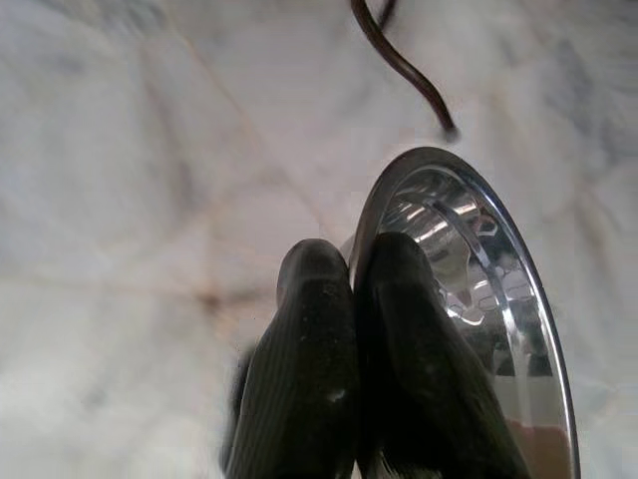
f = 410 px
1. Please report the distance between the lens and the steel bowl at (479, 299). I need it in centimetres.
~18.2 centimetres
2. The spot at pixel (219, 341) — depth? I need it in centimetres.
~62.9 centimetres
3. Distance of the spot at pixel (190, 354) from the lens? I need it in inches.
~24.3 inches
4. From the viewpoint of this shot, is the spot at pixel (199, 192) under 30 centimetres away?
nope
